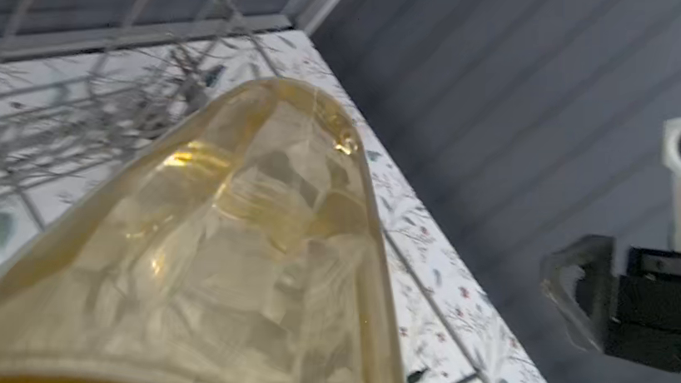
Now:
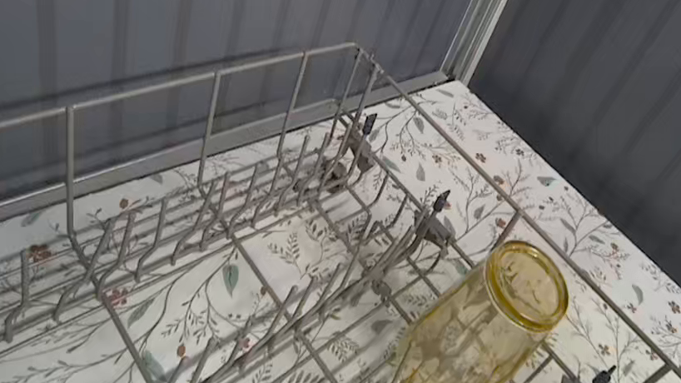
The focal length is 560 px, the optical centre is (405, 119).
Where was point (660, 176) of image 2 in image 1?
[475, 171]
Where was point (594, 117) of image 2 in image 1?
[428, 103]
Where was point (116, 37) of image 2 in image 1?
out of view
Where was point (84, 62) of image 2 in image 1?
out of view
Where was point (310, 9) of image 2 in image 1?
out of view
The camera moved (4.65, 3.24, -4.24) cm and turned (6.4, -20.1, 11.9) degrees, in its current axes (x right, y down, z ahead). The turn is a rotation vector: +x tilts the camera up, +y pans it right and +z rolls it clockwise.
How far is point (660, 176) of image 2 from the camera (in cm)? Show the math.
In image 1: (475, 171)
Lens distortion: small
Corrected for the turn = (475, 171) rotated by (-6.4, 20.1, -11.9) degrees = (713, 205)
Disparity in x = 713 - 660 = 53 px
Pixels from centre = 713 - 405 = 308 px
Depth = (focal length * move right - pixels from centre * move ahead) / disparity = (560 * 4.65 - 308 * (-4.24)) / 53 = (2604 - (-1305.92)) / 53 = 3909.92 / 53 = 73.8 cm
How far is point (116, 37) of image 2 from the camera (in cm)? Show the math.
In image 1: out of view, so can't triangulate
Depth: about 48.6 cm
